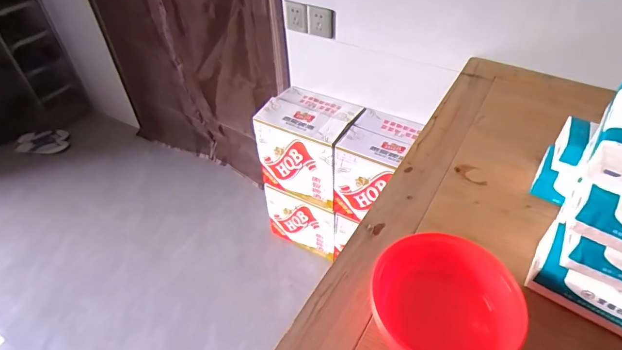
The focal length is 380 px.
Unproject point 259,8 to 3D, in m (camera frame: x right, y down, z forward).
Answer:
(-0.168, -0.554, 1.277)

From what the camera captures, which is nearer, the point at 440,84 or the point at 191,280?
the point at 440,84

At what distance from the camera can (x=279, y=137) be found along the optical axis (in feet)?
4.23

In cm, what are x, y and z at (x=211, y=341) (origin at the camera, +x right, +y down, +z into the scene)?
(-34.8, 58.4, 137.1)

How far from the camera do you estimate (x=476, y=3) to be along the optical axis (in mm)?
1006

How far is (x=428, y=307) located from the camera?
1.499 feet

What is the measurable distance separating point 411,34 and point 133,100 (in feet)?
5.55

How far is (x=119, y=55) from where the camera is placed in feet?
6.38

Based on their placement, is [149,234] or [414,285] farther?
[149,234]

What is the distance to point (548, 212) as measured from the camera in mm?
602

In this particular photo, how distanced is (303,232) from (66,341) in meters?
0.90

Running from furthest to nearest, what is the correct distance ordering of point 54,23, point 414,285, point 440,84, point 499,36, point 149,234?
point 54,23
point 149,234
point 440,84
point 499,36
point 414,285

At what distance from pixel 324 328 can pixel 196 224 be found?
141.3cm

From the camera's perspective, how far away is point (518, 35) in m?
0.97

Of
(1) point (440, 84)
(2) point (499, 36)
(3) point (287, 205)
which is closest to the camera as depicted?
(2) point (499, 36)

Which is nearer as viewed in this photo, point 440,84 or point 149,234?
point 440,84

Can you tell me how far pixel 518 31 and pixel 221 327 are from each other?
4.384 ft

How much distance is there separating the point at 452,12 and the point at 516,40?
0.618 ft

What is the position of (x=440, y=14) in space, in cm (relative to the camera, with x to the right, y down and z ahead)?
(36.7, -45.2, 106.1)

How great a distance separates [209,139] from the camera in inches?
78.80

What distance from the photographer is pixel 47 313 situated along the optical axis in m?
1.45

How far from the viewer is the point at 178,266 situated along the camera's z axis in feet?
5.31

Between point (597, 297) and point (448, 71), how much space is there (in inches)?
31.66
